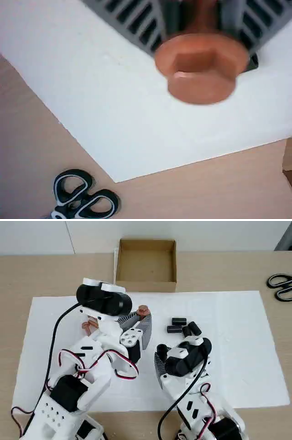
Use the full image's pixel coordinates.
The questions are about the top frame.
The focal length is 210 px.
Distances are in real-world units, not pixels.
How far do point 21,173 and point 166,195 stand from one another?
7.33 inches

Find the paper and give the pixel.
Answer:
(114, 114)

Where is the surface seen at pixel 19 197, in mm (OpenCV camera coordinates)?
(-147, 109, 251)

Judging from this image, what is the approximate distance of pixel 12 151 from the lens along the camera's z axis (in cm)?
26.5

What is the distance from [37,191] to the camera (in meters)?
0.259

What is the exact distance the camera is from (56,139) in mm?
261

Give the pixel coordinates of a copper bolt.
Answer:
(201, 68)

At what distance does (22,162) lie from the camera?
0.867 ft

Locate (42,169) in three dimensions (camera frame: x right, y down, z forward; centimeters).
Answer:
(-12.5, 7.9, 26.6)

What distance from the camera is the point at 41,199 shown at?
25.8 centimetres

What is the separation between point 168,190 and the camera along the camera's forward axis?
26.8 centimetres

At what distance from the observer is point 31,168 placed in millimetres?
265

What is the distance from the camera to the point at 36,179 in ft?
0.866

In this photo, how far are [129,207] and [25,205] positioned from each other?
127 millimetres
